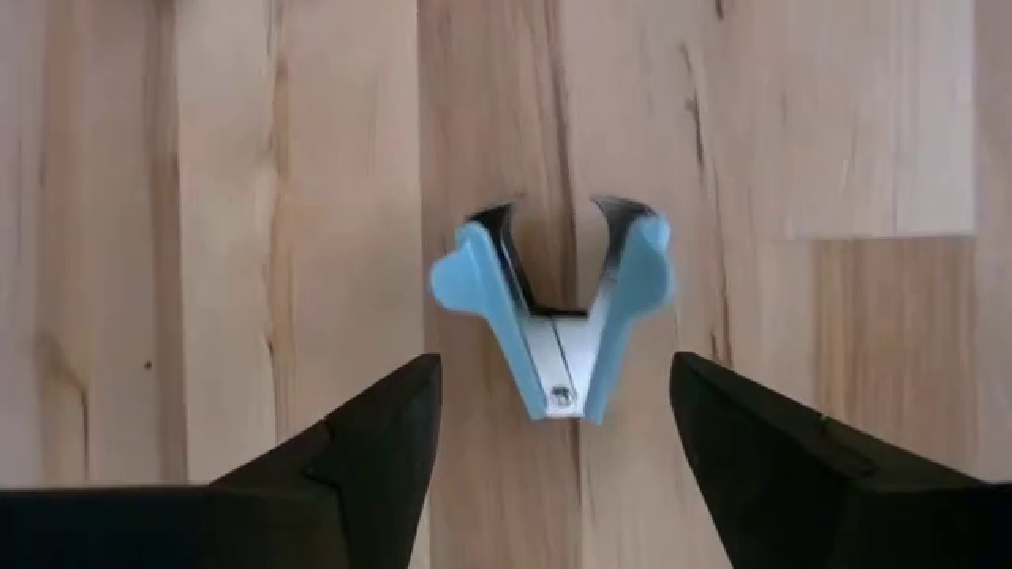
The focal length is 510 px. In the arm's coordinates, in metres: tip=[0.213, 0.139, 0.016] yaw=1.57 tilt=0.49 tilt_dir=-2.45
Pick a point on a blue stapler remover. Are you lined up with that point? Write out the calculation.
Blue stapler remover: pixel (546, 315)
Where the gripper would land: (578, 362)
Error right in the image ≈ -0.009 m
Error up in the image ≈ 0.011 m
Image right, in the arm's axes = (cos(yaw), sin(yaw)) = (cos(1.57), sin(1.57)) = (0.001, 1.000)
Image up, in the arm's axes = (-sin(yaw), cos(yaw)) = (-1.000, 0.001)
Move = error right × image right + error up × image up = -0.009 × (0.001, 1.000) + 0.011 × (-1.000, 0.001) = (-0.011, -0.009) m
New position = tip + move = (0.213, 0.139) + (-0.011, -0.009) = (0.202, 0.130) m
Length of the move = √((-0.011)² + (-0.009)²) = 0.014 m
Lined up (within 0.02 m)? 0.014 < 0.02, so yes
